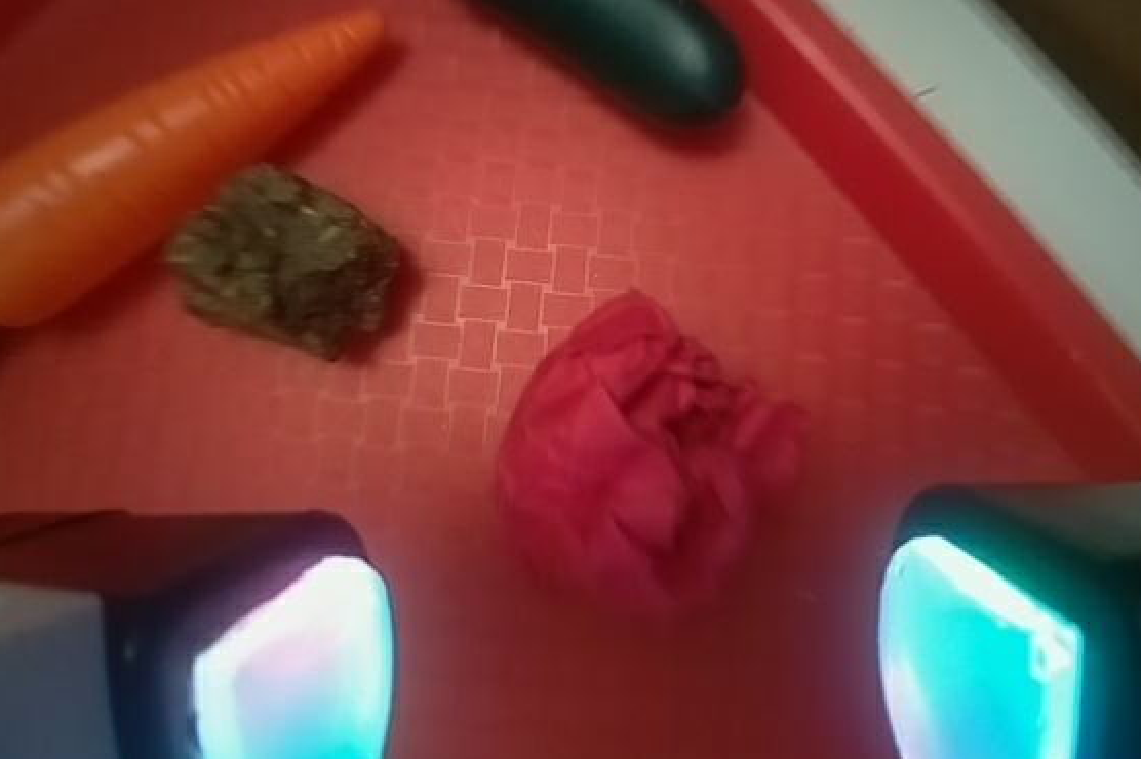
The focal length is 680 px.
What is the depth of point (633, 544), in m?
0.089
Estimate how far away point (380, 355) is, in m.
0.134
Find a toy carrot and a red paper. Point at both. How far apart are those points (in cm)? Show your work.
Toy carrot: at (109, 181), depth ≈ 12.0 cm
Red paper: at (639, 462), depth ≈ 9.2 cm
Difference across the image ≈ 10.7 cm
Depth difference = 12.0 - 9.2 = 2.8 cm
Total distance = sqrt(difference across the image^2 + depth difference^2) = sqrt(10.7^2 + 2.8^2) = 11.1 cm
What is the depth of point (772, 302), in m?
0.138
